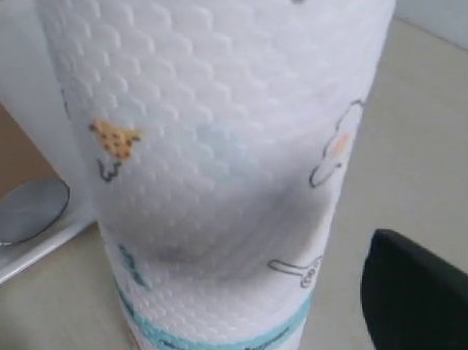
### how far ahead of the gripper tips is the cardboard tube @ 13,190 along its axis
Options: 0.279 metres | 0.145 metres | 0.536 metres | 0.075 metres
0.145 metres

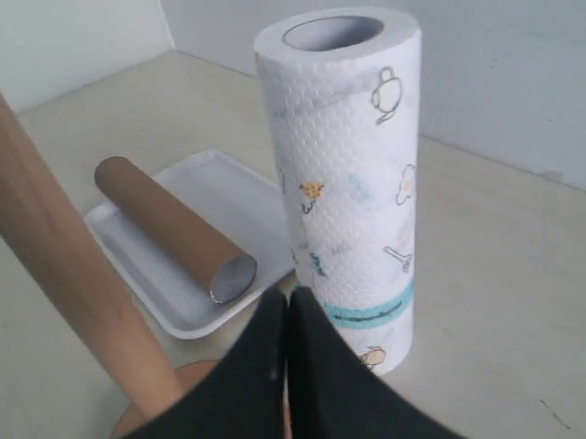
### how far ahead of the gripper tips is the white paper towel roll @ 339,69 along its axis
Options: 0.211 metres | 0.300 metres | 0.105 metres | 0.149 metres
0.105 metres

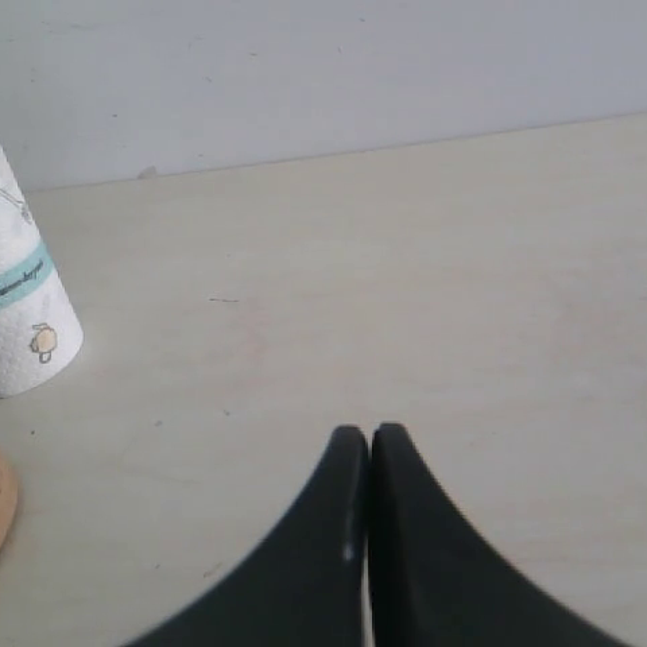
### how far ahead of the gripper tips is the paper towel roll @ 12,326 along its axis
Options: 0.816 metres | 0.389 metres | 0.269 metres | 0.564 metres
0.269 metres

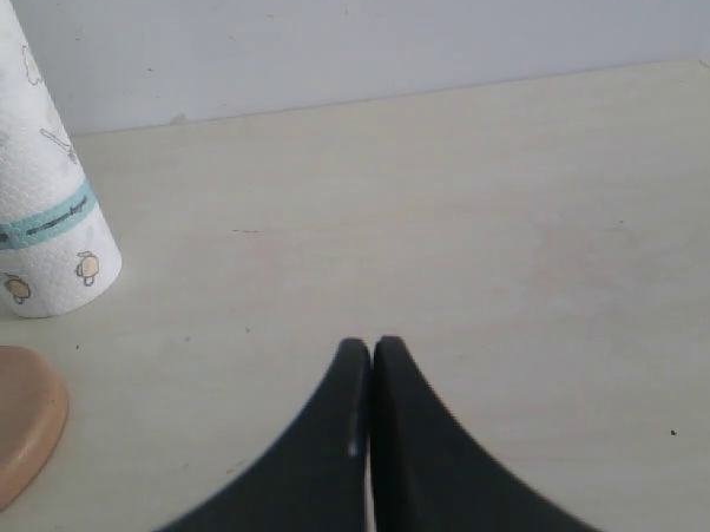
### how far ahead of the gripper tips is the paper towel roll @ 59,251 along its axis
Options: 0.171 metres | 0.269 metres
0.269 metres

